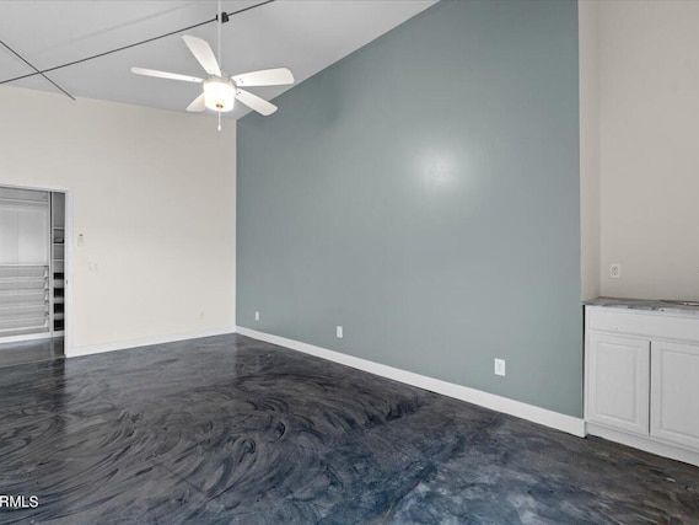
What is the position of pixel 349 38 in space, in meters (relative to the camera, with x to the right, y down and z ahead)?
(0.00, -2.29, 4.03)

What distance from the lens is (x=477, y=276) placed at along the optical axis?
3.33 m

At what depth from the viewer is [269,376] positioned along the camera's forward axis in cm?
416

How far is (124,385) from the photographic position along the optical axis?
3.90m

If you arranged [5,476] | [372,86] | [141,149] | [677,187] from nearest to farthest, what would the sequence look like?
1. [5,476]
2. [677,187]
3. [372,86]
4. [141,149]

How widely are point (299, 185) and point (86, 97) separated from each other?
3.02 meters

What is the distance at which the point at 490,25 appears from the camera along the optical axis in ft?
10.5

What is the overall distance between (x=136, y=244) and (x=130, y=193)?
0.71 metres

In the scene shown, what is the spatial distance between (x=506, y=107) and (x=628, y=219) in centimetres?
123

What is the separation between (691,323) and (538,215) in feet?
3.64

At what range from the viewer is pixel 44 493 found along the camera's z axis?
6.93 ft

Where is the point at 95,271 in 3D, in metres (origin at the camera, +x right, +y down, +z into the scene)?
(-3.43, 0.12, 5.25)

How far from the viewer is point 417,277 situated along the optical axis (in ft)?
12.4

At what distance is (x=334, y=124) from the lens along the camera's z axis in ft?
15.3

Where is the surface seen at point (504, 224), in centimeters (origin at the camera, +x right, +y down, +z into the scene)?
(123, -30, 316)

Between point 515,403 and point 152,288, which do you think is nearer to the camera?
point 515,403

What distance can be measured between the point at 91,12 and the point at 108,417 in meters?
3.38

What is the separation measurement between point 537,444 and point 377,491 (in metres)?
1.21

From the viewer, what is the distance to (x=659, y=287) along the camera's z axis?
280cm

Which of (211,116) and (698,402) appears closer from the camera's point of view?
(698,402)

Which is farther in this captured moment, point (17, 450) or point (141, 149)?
point (141, 149)

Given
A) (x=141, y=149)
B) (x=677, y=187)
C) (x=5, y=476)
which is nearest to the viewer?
(x=5, y=476)

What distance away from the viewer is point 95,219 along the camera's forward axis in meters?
5.25
